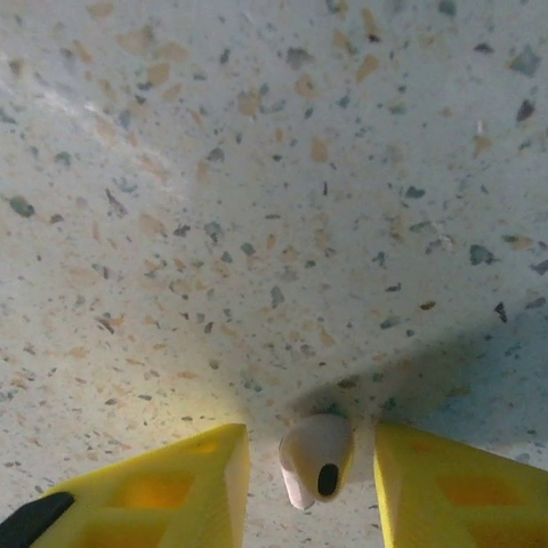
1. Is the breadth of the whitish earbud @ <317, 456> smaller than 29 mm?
yes
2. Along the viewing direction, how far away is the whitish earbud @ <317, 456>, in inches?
3.3 in
